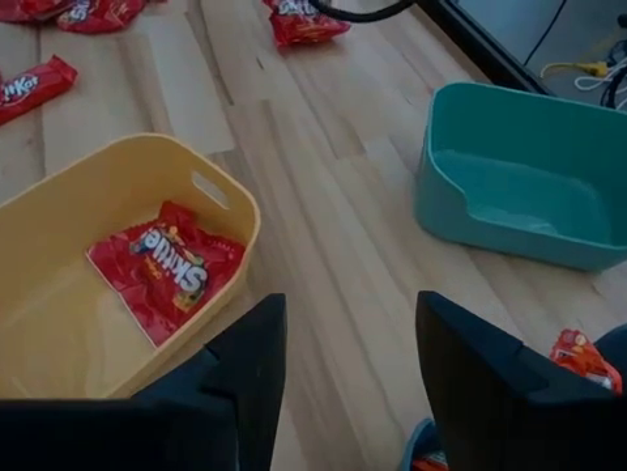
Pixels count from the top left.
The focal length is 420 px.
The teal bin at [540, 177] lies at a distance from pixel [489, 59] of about 0.142 m.
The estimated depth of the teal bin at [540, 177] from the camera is 0.328 m.
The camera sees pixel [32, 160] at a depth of 0.298 m.
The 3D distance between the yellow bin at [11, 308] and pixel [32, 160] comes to 0.120 m.
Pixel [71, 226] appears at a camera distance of 0.239 m.
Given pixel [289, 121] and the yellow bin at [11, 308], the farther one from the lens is pixel [289, 121].
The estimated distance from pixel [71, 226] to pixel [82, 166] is 0.038 m.
